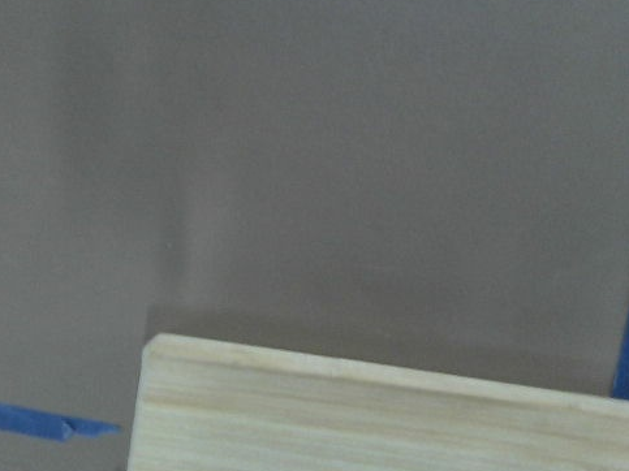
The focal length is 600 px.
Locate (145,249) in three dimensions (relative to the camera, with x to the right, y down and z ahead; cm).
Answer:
(-6.1, 0.5, 21.8)

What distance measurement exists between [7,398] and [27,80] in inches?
4.63

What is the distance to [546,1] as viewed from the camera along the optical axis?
0.207m

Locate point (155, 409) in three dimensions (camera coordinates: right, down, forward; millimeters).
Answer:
(-53, 58, 204)

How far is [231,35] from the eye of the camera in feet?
0.690

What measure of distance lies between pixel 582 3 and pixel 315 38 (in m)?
0.093

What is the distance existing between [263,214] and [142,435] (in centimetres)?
8.5

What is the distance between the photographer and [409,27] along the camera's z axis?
0.686 ft

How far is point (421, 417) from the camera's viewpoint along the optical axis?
203mm

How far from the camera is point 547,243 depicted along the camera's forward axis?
0.215 m

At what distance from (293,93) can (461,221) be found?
75 mm

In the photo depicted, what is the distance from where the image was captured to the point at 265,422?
204 mm

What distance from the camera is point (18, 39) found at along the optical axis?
21.2 cm

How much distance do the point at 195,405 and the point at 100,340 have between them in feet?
0.151

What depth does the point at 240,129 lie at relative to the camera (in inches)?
8.39

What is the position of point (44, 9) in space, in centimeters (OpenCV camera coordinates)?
(-9.7, -8.1, 21.1)

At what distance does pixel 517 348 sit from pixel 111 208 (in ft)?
0.506

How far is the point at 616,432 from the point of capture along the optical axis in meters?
0.202
